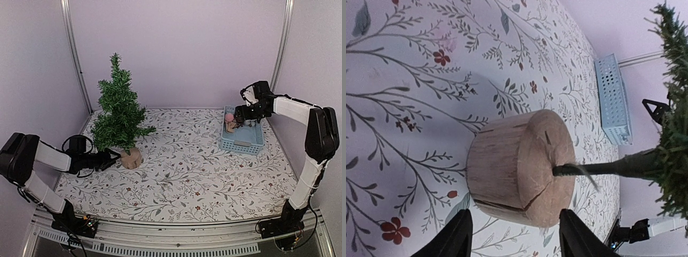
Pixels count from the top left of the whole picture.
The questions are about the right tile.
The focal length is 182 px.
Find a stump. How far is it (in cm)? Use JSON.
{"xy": [517, 166], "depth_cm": 10.6}
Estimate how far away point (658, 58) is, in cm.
68.4
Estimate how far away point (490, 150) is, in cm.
12.3
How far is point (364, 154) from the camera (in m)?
0.078
